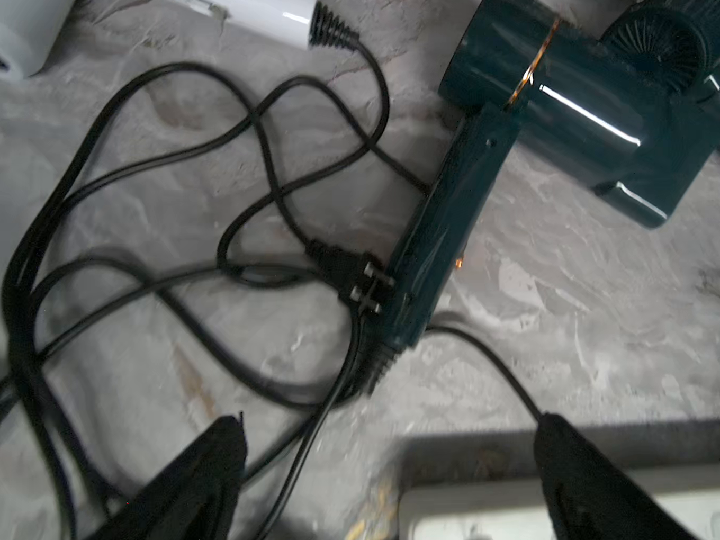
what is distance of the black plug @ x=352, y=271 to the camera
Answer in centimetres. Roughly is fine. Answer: About 17 cm from the camera.
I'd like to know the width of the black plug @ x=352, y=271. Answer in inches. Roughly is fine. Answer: Just about 1 in.
